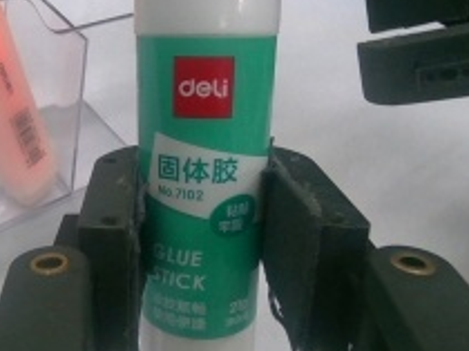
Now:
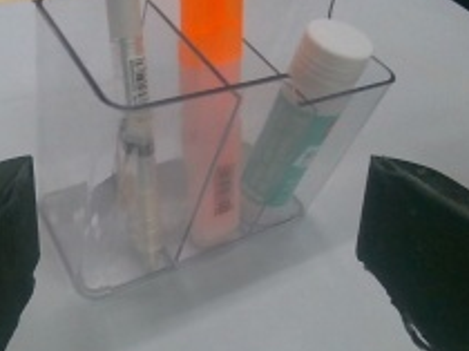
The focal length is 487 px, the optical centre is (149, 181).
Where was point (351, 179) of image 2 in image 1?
hidden
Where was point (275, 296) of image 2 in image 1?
hidden
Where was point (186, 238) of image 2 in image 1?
out of view
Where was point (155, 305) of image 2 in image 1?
out of view
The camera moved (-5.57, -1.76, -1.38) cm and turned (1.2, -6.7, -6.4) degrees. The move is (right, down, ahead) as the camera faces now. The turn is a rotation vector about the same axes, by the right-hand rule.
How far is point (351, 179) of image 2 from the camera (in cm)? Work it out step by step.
Same point in image 1: hidden, so can't triangulate
Estimated depth ≈ 27.6 cm
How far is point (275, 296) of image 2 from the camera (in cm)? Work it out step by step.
Same point in image 1: hidden, so can't triangulate
Estimated depth ≈ 21.5 cm
